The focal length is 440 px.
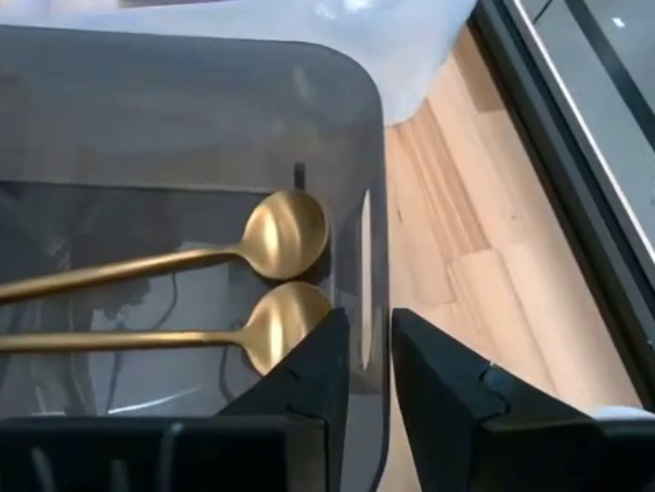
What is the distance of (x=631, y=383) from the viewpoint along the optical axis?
184 mm

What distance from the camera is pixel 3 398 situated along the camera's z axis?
167 millimetres

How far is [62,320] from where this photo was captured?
177 millimetres

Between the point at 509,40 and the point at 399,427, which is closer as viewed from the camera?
the point at 399,427

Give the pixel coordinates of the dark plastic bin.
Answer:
[175,125]

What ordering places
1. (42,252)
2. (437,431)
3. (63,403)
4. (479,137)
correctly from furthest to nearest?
(479,137)
(42,252)
(63,403)
(437,431)

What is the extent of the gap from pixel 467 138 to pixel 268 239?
122mm

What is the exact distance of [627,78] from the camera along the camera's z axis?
4.550ft

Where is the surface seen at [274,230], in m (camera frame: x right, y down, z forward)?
(-0.021, -0.006, 0.178)

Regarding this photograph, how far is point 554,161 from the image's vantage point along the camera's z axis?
21.2 centimetres

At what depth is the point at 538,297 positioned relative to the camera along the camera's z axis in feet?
0.65

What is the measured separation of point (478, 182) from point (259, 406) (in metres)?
0.19

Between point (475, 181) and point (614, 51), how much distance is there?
5.291 ft

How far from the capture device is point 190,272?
0.605 ft

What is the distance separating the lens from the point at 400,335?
95mm

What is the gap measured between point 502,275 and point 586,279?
0.04m

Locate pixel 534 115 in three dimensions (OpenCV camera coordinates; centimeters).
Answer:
(10.4, -6.6, 22.2)

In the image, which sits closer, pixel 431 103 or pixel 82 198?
pixel 82 198
